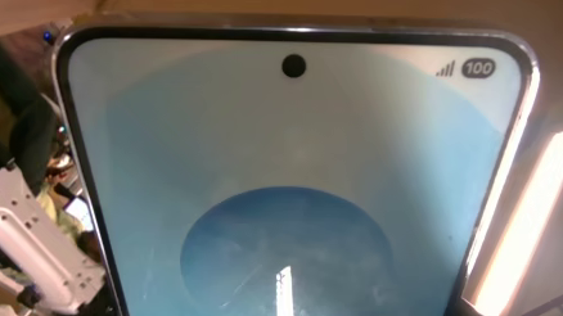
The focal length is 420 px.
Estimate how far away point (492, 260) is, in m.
1.816
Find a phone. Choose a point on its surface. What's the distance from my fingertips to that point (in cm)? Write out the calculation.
Where the fingertips would meet: pixel (279, 315), depth ≈ 9.5 cm
Phone: pixel (296, 147), depth ≈ 6.7 cm
Ahead = object depth − fingertip depth = 6.7 − 9.5 = -2.8 cm
Right of the fingertips ≈ 0.3 cm
Down from the fingertips ≈ -3.7 cm
Straight-line distance = √(ahead² + right² + down²) = √((-2.8)² + 0.3² + (-3.7)²) = 4.6 cm
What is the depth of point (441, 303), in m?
0.083
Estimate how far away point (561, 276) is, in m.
2.054
